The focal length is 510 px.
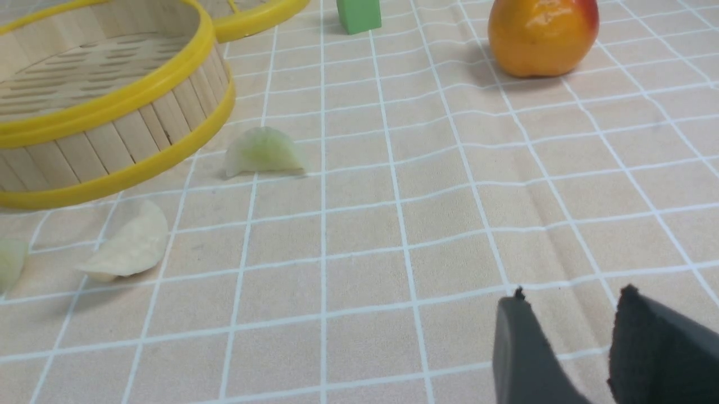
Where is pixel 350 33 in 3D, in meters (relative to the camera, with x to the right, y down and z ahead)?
(-0.020, -0.180, 0.517)

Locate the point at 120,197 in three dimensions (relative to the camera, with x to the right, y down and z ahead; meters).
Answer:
(-0.180, -0.010, 0.368)

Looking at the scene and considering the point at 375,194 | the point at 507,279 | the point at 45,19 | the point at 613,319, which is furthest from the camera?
the point at 45,19

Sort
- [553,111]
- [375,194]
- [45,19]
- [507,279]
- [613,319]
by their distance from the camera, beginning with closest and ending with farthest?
[613,319]
[507,279]
[375,194]
[553,111]
[45,19]

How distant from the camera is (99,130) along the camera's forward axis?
0.343m

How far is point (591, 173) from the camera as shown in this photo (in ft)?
1.069

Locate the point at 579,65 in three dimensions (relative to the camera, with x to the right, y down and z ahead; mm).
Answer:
(172, -120, 420)

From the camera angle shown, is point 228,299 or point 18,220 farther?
point 18,220

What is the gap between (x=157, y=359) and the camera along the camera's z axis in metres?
0.266

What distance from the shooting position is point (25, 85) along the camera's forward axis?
0.459 meters

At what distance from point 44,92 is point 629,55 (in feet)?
1.635

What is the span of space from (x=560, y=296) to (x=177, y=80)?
0.293 meters

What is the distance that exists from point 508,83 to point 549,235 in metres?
0.170

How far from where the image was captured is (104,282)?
0.310 m

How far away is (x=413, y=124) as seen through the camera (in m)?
0.389

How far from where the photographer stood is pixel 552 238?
291 millimetres

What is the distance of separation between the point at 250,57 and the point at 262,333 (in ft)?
1.076

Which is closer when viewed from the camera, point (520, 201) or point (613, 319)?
point (613, 319)

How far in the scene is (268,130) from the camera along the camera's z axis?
0.355 m

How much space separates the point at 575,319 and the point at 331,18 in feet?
1.379

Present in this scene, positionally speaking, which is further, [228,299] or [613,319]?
[228,299]

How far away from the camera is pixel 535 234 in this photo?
295 mm

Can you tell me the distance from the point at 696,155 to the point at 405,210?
0.189m
